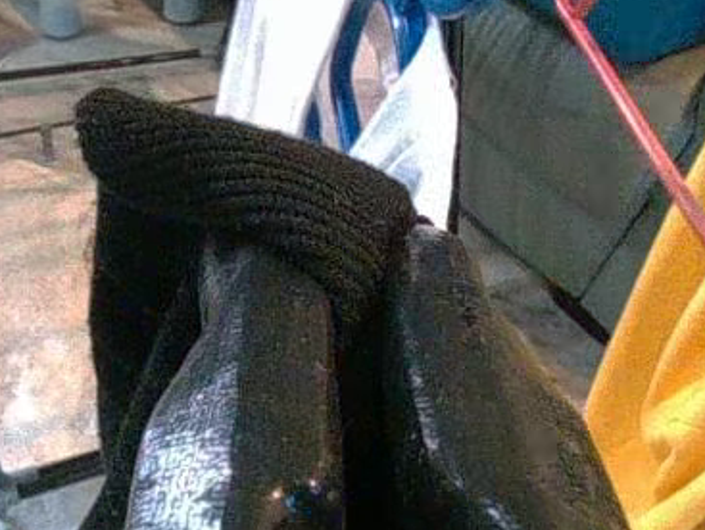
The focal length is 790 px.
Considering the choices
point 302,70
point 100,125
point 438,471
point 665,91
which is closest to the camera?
point 438,471

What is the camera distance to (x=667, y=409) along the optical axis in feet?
2.094

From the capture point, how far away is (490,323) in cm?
7.2

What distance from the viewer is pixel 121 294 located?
4.28 inches

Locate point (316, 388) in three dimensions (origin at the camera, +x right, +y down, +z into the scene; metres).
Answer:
(-0.003, 0.010, 0.064)

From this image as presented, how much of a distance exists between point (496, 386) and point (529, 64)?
1.024m

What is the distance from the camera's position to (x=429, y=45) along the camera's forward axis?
0.161 metres

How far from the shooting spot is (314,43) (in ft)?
0.677

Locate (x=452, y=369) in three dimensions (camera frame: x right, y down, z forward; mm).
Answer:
(8, 9, 66)

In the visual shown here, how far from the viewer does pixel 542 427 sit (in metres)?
0.064

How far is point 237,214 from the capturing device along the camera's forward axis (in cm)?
7.8

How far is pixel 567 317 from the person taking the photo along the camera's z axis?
1217 millimetres

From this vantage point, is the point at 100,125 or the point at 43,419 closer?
the point at 100,125

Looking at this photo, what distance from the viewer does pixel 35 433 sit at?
0.931 meters

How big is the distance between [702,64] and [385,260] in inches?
37.10

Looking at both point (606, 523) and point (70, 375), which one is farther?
point (70, 375)

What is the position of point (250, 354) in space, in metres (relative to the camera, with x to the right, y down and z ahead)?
(-0.009, 0.007, 0.065)

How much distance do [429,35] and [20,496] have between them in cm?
81.4

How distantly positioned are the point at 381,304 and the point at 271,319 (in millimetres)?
13

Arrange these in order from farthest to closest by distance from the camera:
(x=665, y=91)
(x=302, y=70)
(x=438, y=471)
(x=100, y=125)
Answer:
1. (x=665, y=91)
2. (x=302, y=70)
3. (x=100, y=125)
4. (x=438, y=471)

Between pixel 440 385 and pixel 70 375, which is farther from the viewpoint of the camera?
pixel 70 375

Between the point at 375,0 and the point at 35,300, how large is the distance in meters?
0.992
